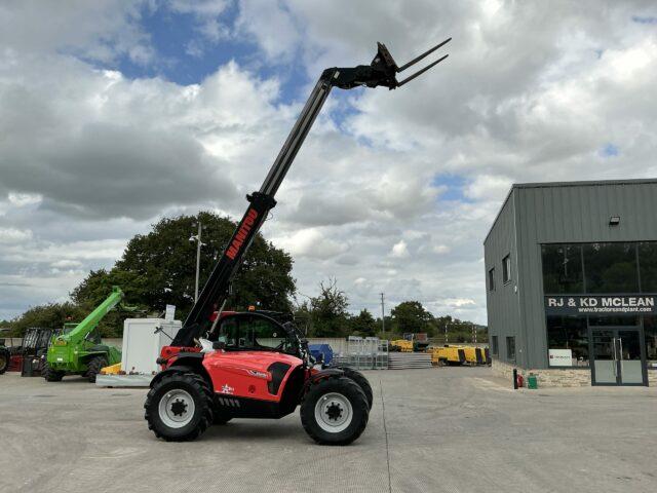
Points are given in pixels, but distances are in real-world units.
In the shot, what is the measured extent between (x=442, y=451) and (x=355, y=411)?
1.49 metres

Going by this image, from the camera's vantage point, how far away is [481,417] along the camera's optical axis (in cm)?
1232

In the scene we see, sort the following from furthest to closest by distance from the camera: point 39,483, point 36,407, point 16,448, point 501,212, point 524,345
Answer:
point 501,212 → point 524,345 → point 36,407 → point 16,448 → point 39,483

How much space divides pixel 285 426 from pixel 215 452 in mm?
2591

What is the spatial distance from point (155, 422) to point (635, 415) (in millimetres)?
10977

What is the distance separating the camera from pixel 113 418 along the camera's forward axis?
11.7 m

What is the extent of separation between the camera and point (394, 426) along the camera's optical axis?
1079cm

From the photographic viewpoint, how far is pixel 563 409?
13.8 m

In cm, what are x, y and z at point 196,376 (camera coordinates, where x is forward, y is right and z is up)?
(913, -227, -224)

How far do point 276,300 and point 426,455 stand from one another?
140ft

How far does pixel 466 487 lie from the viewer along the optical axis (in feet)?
21.0

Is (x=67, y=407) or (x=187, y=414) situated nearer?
(x=187, y=414)

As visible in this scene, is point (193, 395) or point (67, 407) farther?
point (67, 407)

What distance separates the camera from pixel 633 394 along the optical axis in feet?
56.5

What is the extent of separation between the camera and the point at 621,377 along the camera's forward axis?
776 inches

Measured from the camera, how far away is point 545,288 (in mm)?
20359

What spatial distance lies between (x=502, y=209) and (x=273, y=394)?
60.5 ft

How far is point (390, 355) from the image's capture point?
39844mm

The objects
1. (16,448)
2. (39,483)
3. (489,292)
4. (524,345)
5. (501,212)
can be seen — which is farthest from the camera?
(489,292)

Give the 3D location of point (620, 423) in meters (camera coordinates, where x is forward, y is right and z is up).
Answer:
(11.43, 6.30, -3.82)

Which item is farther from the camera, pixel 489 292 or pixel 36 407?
pixel 489 292

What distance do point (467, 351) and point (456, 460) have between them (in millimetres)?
32644

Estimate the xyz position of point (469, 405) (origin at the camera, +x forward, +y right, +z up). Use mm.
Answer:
(14820, 3945, -4433)
